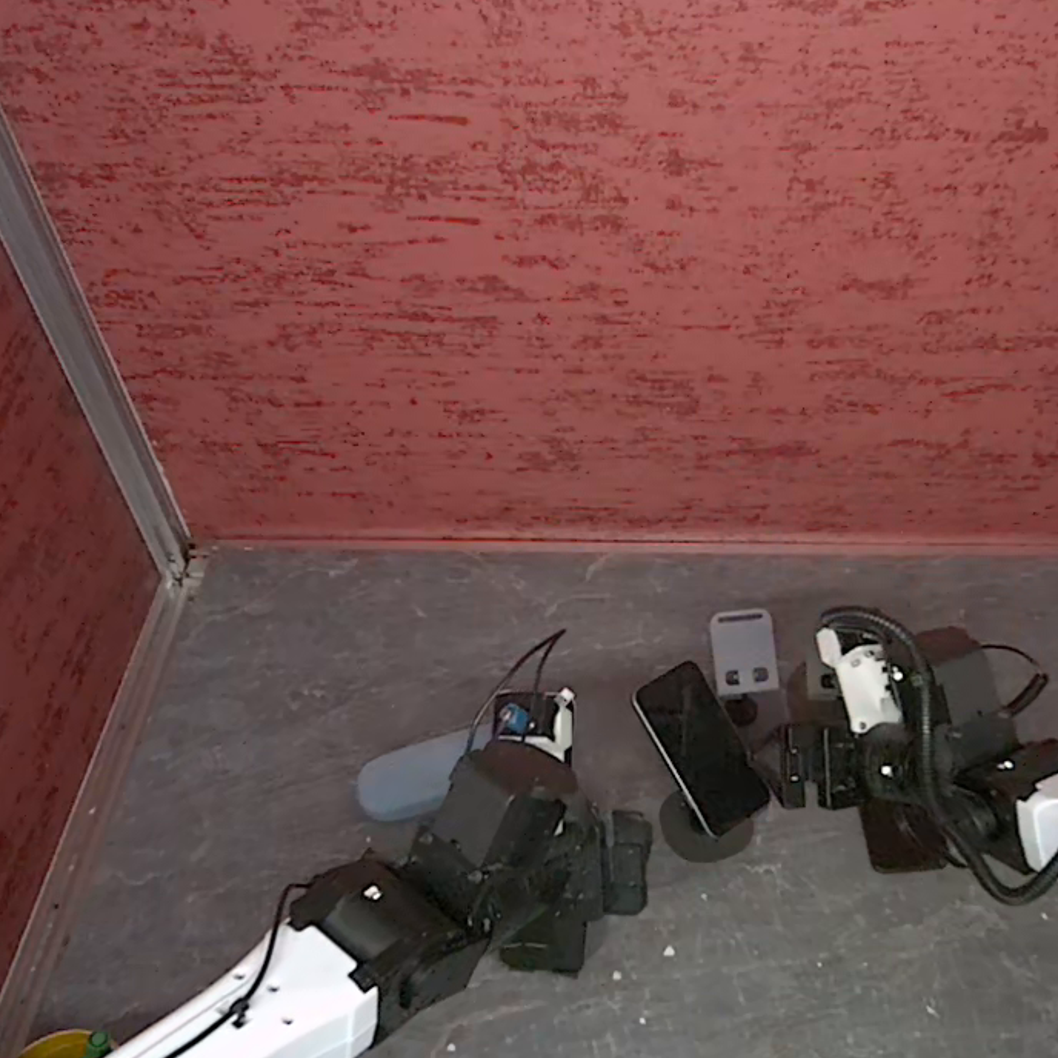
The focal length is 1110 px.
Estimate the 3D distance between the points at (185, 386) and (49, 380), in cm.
11.9
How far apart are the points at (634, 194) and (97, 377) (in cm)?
54.5
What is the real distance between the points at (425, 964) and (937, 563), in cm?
83.2
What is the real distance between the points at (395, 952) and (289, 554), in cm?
77.9
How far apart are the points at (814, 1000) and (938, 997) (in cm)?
10.3
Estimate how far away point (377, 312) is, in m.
1.03
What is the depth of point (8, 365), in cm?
96.5
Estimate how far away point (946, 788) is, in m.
0.71
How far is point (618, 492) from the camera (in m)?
1.21
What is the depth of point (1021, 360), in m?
1.07
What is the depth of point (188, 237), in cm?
97.7
